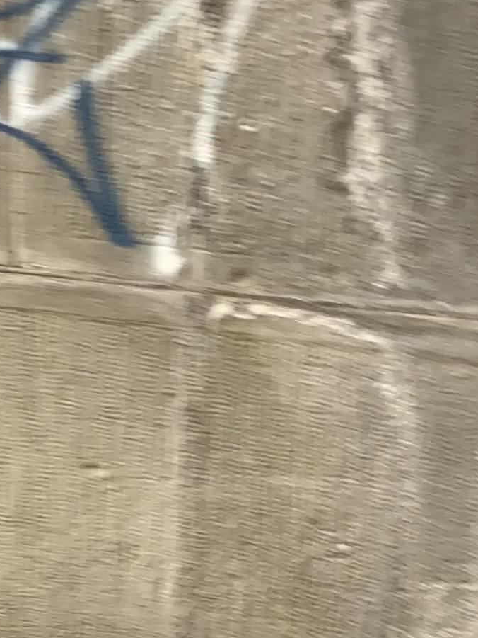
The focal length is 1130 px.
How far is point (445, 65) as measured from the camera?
1713 mm

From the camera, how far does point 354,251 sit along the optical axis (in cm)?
180

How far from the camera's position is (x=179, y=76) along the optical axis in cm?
183

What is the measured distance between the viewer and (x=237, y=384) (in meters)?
1.90

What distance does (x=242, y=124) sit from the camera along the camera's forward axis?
181cm

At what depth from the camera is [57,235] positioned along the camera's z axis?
1.94 metres

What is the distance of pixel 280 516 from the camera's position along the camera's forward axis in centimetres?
192

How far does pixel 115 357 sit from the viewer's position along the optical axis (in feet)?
6.40

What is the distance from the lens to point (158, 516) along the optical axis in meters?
1.99
